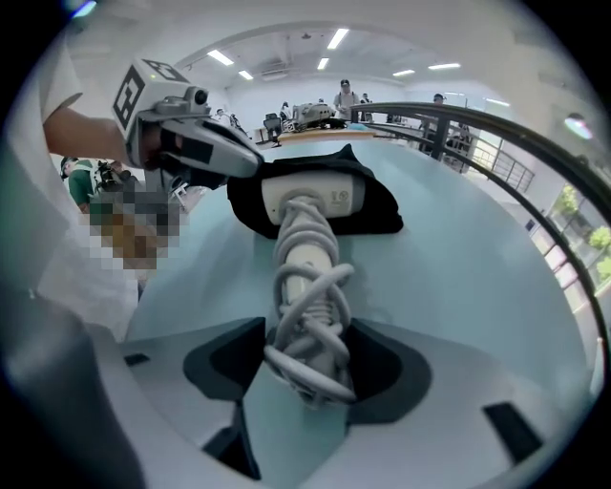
Operator: In terms of distance from the camera, does the spot at pixel (241,294) exceed the spot at pixel (394,246)? Write 1 for yes and 0 for no.
Robot: 0
Operator: Would you say the spot at pixel (396,149) or the spot at pixel (207,313) is farther from the camera? Reply in plain English.
Robot: Of the spot at pixel (396,149) and the spot at pixel (207,313), the camera is farther from the spot at pixel (396,149).
Operator: For the log: distance between the spot at pixel (241,294) and the spot at pixel (182,249)? Reply in plain English.
Robot: Measured point to point, the spot at pixel (241,294) and the spot at pixel (182,249) are 155 millimetres apart.
Operator: Say which is nearer to the lens: the spot at pixel (269,300) or the spot at pixel (182,249). Reply in plain English.
Robot: Between the spot at pixel (269,300) and the spot at pixel (182,249), the one that comes first in depth is the spot at pixel (269,300).
Operator: Tell me how far into the scene the spot at pixel (419,321) sits, measured from the camera. Reply in plain English.
Robot: The estimated depth of the spot at pixel (419,321) from the camera is 101 millimetres.
